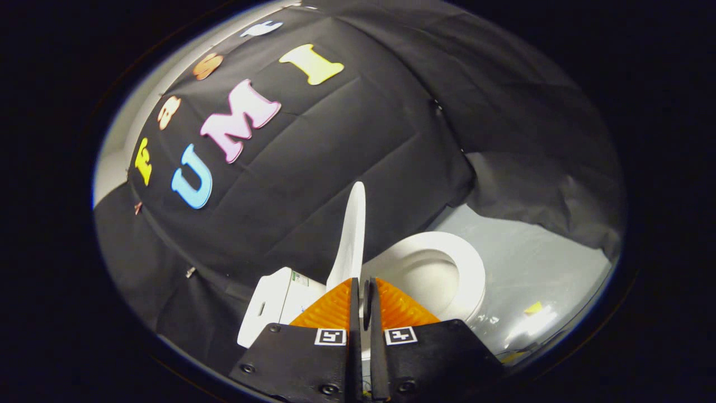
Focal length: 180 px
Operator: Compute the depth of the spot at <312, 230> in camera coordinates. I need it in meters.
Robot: about 0.81 m
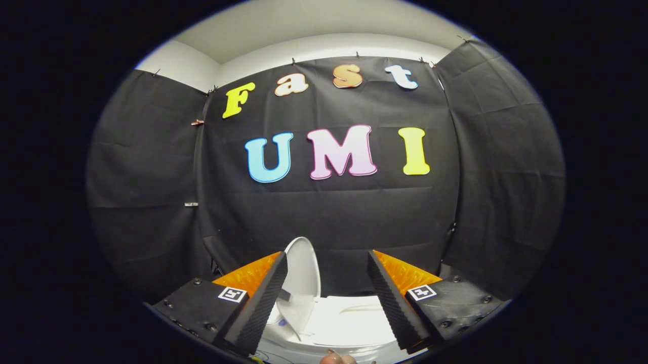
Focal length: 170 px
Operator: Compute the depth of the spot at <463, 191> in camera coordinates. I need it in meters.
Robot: about 0.73 m
